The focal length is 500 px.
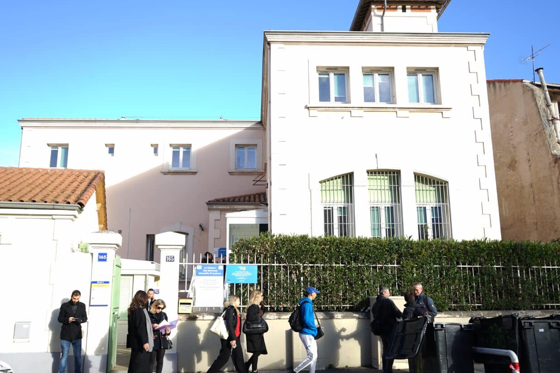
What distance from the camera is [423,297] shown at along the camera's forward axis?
9.69 m

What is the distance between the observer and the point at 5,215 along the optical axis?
10238 mm

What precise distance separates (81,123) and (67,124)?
592 millimetres

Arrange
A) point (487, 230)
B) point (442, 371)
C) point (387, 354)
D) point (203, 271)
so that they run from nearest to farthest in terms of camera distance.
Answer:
point (442, 371) < point (387, 354) < point (203, 271) < point (487, 230)

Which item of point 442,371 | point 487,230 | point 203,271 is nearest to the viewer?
point 442,371

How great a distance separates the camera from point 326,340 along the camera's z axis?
10489mm

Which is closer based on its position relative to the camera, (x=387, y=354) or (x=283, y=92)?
(x=387, y=354)

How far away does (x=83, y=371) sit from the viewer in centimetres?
975

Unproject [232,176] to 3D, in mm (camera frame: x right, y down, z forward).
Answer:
(-2128, -446, 22557)

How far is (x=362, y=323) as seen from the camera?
10.7 meters

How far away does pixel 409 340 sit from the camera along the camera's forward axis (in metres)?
8.11

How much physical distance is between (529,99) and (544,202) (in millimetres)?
4399

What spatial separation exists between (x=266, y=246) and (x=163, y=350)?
326 centimetres

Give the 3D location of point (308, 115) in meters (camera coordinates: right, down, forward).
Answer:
(0.81, -1.98, 14.07)

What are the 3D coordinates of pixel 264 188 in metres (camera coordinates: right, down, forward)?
(-0.68, 0.10, 22.14)

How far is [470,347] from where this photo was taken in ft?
25.4

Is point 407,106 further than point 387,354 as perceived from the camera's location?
Yes

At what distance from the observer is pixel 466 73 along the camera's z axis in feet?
48.6

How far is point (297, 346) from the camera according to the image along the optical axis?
10176 millimetres

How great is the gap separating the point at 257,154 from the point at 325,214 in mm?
9676

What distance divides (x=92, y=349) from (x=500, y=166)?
693 inches

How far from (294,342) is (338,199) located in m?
4.84

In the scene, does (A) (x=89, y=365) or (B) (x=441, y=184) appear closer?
(A) (x=89, y=365)
